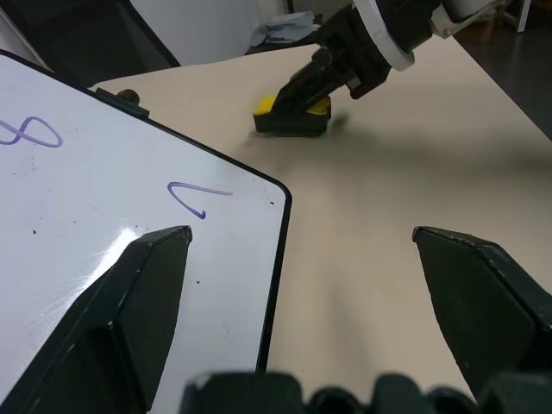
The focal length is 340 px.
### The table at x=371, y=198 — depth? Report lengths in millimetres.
roughly 251 mm

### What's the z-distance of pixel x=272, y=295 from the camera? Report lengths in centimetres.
roughly 17.6 cm

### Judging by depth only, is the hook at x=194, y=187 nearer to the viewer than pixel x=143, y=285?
nope

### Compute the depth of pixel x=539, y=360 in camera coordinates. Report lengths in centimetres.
roughly 5.9 cm

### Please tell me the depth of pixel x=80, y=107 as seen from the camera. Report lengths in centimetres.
roughly 17.1 cm

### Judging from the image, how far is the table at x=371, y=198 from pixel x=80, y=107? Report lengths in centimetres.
roughly 19.2 cm

